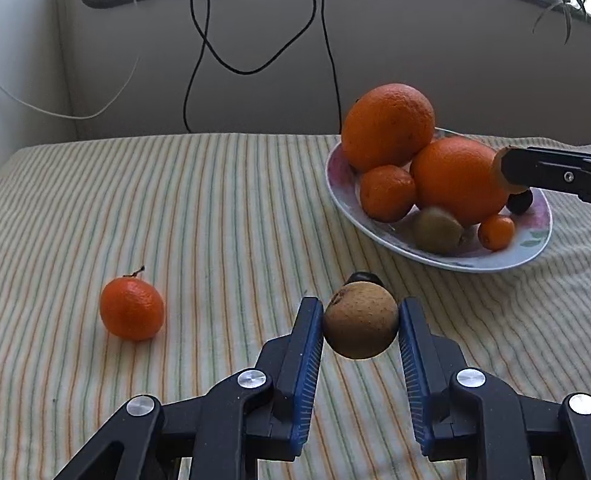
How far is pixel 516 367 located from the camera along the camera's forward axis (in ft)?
0.588

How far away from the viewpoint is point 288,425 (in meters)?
0.072

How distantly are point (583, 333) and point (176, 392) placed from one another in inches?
9.98

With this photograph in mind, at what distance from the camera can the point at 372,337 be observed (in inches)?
4.18

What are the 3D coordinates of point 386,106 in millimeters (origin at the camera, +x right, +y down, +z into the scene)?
(59, -88, 230)

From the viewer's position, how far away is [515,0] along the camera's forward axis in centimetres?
41.6

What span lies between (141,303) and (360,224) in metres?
0.134

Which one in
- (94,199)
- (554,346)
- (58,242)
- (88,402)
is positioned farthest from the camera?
(94,199)

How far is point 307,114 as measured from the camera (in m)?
0.545

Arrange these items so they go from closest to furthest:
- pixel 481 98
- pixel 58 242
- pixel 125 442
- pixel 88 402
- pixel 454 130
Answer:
pixel 125 442, pixel 88 402, pixel 58 242, pixel 481 98, pixel 454 130

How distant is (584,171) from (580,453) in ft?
0.417

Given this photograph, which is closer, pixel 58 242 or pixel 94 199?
pixel 58 242

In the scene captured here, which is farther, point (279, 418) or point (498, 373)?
point (498, 373)

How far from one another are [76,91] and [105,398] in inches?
19.11

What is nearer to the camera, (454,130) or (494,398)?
(494,398)

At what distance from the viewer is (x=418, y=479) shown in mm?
140

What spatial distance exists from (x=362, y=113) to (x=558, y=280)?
0.634 feet

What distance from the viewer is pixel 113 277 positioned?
8.87 inches

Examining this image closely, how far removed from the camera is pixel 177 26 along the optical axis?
0.422 meters

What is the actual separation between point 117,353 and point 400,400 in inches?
6.10

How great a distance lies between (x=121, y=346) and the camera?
19.2 centimetres

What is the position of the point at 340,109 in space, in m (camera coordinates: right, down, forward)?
(0.066, -0.201, 0.548)

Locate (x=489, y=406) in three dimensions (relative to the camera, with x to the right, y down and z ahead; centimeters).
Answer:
(3.8, 3.5, 6.3)
